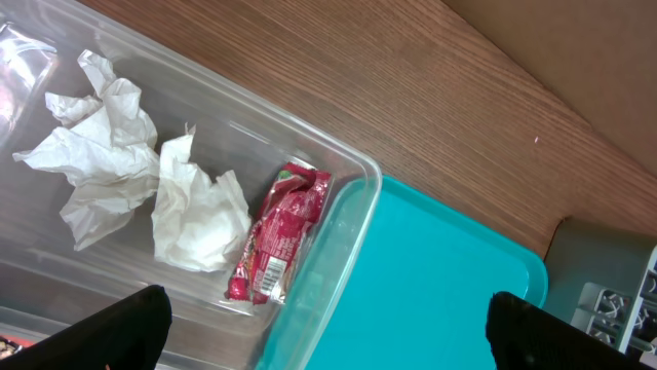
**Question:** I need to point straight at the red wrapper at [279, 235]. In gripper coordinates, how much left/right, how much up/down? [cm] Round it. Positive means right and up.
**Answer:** [-4, -10]

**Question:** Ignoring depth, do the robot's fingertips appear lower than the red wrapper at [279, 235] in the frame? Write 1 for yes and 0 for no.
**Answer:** 1

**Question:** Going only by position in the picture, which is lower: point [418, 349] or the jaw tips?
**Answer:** point [418, 349]

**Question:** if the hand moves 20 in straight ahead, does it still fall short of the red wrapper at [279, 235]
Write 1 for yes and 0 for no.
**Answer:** 0

